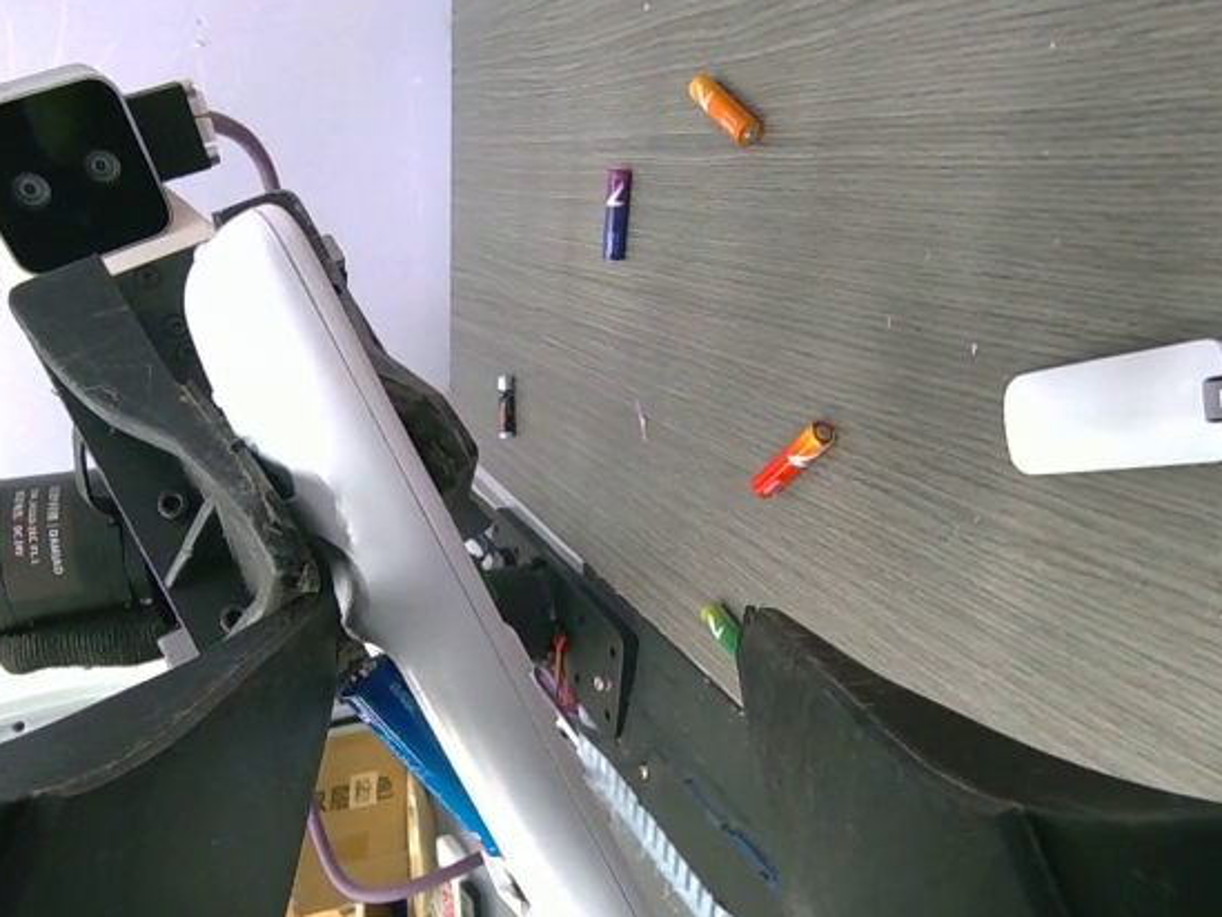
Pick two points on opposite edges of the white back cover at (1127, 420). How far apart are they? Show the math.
Actual size ≈ 2.7 cm
Edge pixels: (1122, 354), (1131, 467)
Size in the image = √((1131 − 1122)² + (467 − 354)²) = 113 px
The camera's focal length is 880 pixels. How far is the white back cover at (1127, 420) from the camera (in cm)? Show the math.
Depth = focal length × actual size ÷ size in the image = 880 × 2.7 ÷ 113 = 21.0 cm
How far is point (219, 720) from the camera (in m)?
0.10
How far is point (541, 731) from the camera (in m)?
0.14
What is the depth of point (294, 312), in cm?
12.5
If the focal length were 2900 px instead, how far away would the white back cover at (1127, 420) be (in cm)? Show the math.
Depth = focal length × actual size ÷ size in the image = 2900 × 2.7 ÷ 113 = 69.3 cm
